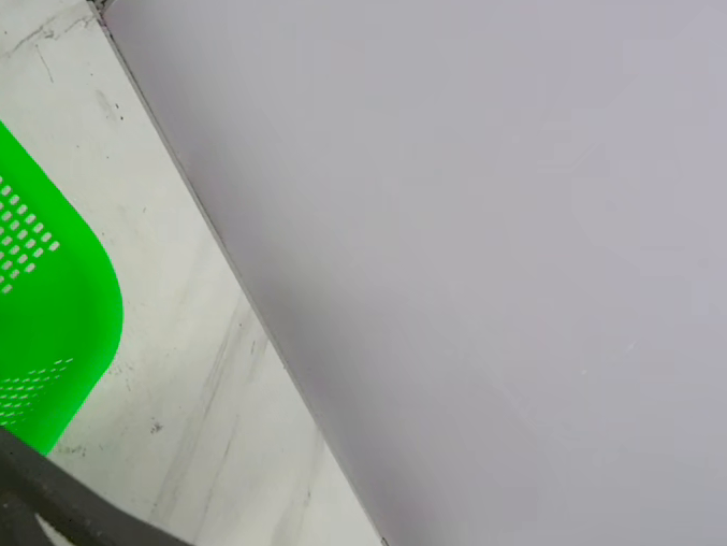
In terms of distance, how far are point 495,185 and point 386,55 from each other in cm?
15.0

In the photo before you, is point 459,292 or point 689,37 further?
point 459,292

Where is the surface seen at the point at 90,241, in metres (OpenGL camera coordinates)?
(-0.176, 0.019, -0.444)

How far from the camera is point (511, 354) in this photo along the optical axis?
71.5 centimetres

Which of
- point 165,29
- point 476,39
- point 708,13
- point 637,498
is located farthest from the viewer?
point 165,29

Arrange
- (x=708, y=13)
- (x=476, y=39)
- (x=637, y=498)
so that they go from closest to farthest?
(x=708, y=13), (x=476, y=39), (x=637, y=498)

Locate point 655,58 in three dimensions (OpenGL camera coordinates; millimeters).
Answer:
(222, 156, -620)

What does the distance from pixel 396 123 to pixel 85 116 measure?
289mm

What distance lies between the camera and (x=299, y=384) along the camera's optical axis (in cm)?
79.7

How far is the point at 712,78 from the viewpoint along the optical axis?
0.611 metres

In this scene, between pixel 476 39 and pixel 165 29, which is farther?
pixel 165 29

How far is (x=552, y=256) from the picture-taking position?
680 millimetres

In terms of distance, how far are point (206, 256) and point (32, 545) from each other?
0.549 meters

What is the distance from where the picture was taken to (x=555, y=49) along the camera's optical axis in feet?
2.104

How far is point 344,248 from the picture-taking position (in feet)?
2.448

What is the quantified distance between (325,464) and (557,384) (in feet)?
0.750

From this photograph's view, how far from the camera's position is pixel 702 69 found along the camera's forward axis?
61.1 cm

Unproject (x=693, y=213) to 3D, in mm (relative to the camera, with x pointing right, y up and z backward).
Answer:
(258, 43, -638)

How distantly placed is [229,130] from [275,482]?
0.342 m

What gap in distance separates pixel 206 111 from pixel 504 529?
0.507 meters

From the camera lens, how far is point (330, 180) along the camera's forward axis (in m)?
0.734

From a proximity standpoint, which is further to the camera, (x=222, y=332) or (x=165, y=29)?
(x=165, y=29)

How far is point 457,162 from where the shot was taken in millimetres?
689
